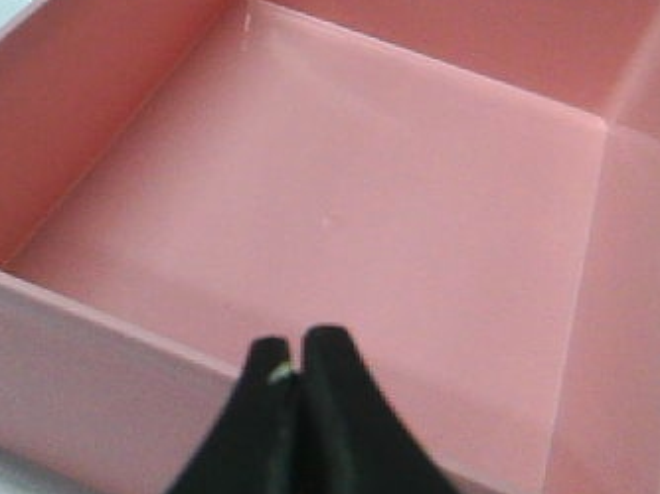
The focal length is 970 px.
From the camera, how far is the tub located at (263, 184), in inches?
I'd estimate 17.0 inches.

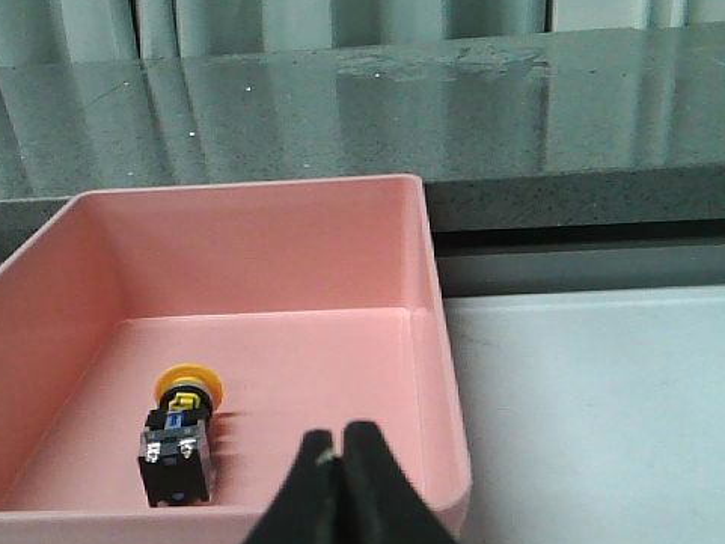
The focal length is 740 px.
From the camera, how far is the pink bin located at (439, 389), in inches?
I'd estimate 12.2 inches.

